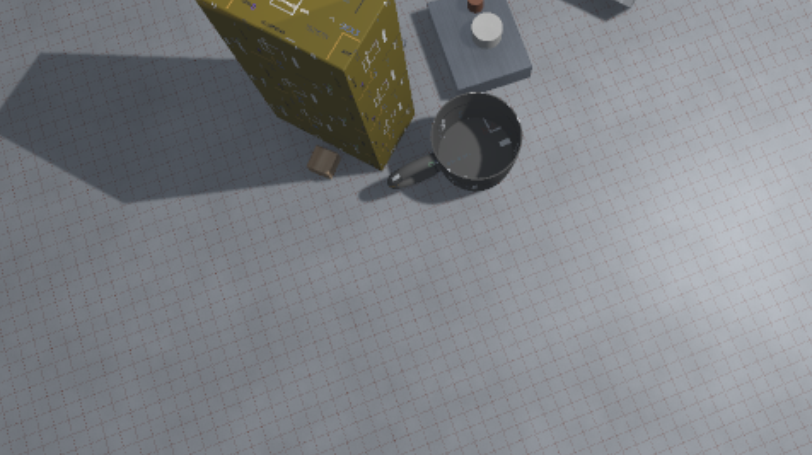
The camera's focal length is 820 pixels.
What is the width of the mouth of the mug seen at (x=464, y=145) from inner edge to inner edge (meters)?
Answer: 0.068 m
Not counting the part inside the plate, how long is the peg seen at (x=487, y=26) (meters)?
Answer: 0.016 m
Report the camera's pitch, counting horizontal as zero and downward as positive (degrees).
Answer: 79 degrees
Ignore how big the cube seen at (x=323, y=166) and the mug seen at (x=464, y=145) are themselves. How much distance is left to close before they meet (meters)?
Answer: 0.050 m
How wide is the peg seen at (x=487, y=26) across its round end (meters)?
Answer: 0.025 m
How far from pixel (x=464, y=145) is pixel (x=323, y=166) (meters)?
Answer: 0.116 m
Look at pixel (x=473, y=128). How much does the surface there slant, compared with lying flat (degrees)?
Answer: 1 degree
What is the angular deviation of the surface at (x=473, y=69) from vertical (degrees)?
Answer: 90 degrees
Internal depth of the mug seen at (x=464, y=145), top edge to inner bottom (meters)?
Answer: 0.051 m
